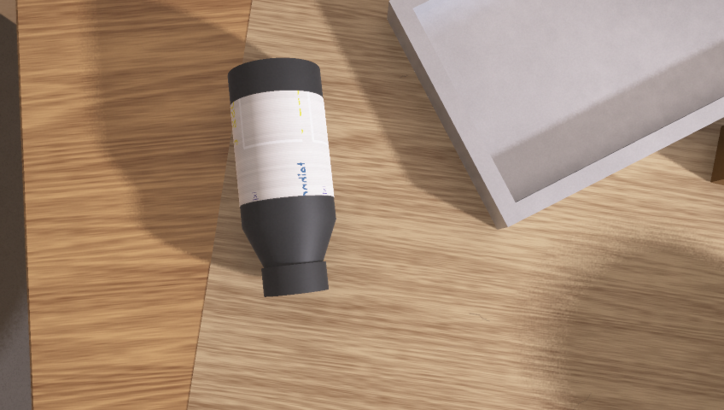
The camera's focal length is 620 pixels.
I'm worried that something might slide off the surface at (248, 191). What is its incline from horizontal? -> 45 deg
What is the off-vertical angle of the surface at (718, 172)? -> 0 deg
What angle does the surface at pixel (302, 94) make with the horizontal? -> 39 deg
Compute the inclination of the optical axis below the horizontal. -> 85 deg
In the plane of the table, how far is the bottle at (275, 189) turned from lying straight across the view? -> 84 deg
